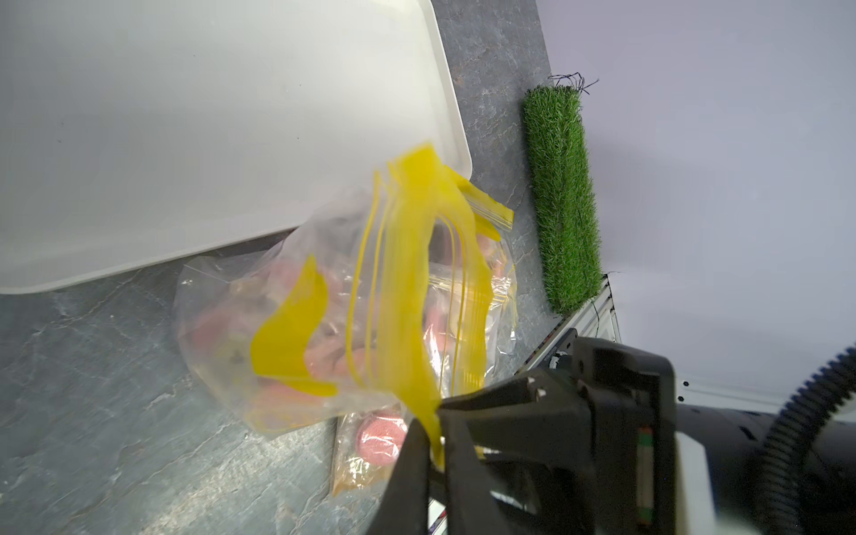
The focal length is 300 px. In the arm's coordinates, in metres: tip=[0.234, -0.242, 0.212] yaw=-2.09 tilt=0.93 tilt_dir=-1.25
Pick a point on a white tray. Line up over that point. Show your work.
White tray: pixel (191, 119)
Spot straight below the gripper: (431, 434)
Gap right in the picture ≈ -0.065 m
Gap up in the picture ≈ 0.164 m
Picture right, in the arm's axes = (cos(yaw), sin(yaw)) = (cos(-2.09), sin(-2.09)) = (-0.496, -0.868)
Picture up, in the arm's axes = (-sin(yaw), cos(yaw)) = (0.868, -0.496)
Move = gap right * picture right + gap up * picture up = -0.065 * (-0.496, -0.868) + 0.164 * (0.868, -0.496) = (0.175, -0.025) m
Target = tip + move = (0.234, -0.242) + (0.175, -0.025) = (0.409, -0.267) m
Length of the move = sqrt(0.175^2 + (-0.025)^2) = 0.177 m
Lined up before the move (within 0.02 m)? 0.177 >= 0.02, so no
